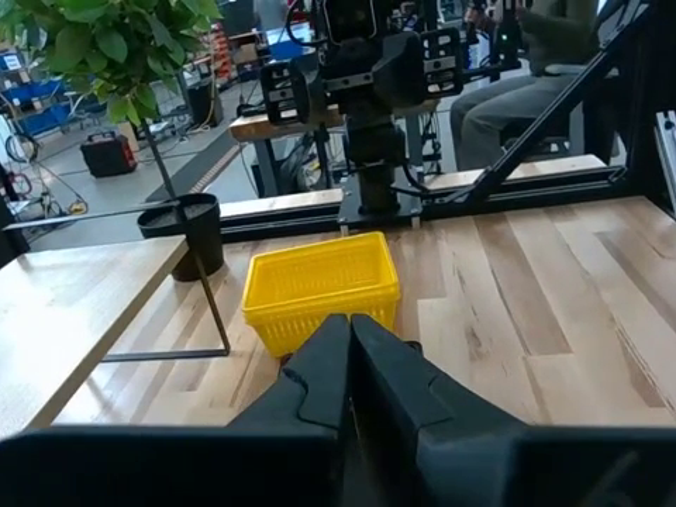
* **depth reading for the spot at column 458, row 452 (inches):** 1.9
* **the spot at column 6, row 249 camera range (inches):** 119.3
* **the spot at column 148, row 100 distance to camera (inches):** 20.4
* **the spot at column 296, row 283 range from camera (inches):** 21.2
